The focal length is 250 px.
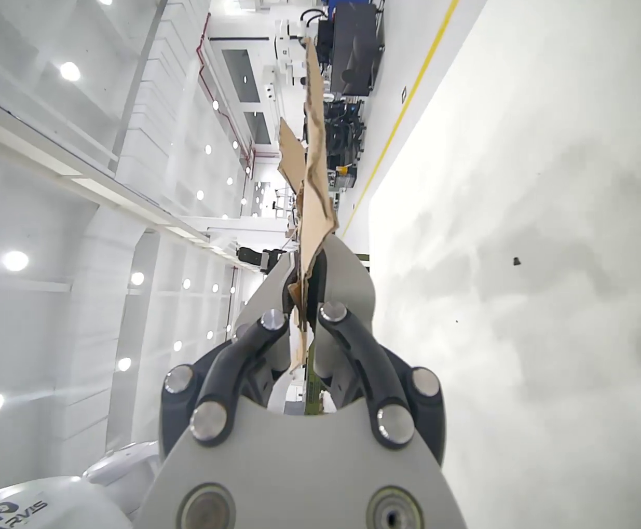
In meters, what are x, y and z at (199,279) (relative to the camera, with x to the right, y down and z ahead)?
(-3.086, 0.379, 6.128)

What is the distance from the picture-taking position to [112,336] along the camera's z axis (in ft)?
12.736

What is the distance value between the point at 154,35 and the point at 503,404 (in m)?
6.612

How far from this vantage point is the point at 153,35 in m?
3.923

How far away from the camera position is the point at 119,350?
4.142 metres

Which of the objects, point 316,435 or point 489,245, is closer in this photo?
point 316,435

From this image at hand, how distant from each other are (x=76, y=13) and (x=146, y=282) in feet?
14.264

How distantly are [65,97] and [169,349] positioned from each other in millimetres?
4655

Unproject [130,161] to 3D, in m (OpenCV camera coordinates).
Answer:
(-3.184, -1.710, 3.779)

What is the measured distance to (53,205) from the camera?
308.5 cm

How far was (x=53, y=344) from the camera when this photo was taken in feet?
10.379

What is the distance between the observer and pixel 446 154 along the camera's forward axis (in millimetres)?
340

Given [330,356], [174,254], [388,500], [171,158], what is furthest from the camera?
[174,254]

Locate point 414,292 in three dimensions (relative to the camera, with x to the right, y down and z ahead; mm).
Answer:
(164, 50, 436)

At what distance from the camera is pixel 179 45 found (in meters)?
4.231

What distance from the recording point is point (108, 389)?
3.720 meters

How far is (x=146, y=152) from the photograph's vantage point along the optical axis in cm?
407.1

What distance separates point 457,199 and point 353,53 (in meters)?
3.112

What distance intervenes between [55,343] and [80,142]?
2940mm

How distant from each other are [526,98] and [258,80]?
719.8 centimetres

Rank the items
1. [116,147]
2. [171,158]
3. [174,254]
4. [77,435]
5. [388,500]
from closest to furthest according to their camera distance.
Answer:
[388,500] < [77,435] < [116,147] < [171,158] < [174,254]

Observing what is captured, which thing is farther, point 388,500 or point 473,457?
point 473,457
